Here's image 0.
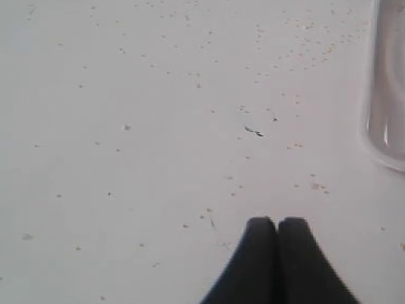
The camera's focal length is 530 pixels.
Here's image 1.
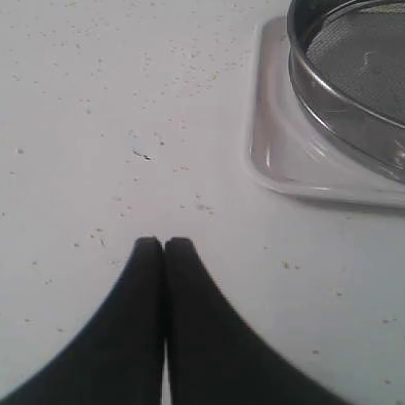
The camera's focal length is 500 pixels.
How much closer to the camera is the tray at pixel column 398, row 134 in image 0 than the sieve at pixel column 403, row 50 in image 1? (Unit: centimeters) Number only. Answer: 5.7
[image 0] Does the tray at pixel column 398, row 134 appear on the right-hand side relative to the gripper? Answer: yes
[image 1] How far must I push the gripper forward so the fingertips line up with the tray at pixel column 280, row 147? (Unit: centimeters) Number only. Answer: 20.0
